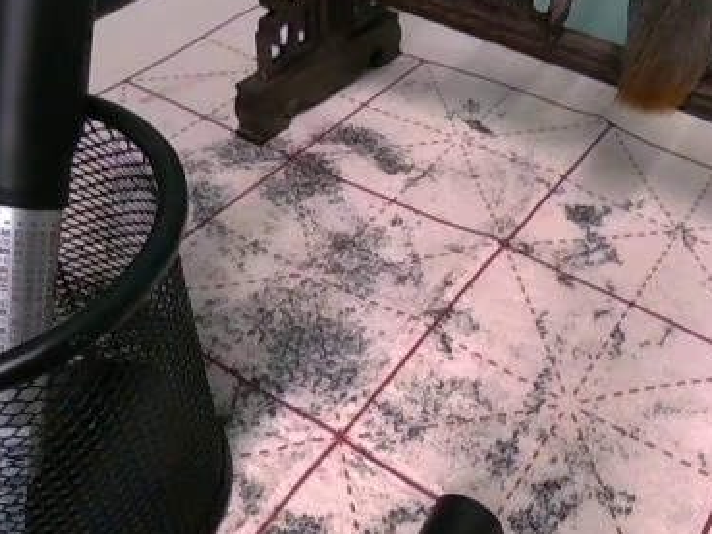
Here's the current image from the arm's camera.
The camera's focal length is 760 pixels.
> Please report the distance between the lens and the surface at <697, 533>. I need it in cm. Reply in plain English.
The surface at <697, 533> sits about 19.3 centimetres away.
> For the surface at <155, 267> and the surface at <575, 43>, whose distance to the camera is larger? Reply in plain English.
I think the surface at <575, 43>.
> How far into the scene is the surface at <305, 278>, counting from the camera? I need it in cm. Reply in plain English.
It's 26.6 centimetres away.
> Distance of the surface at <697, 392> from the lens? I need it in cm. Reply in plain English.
22.7 centimetres.
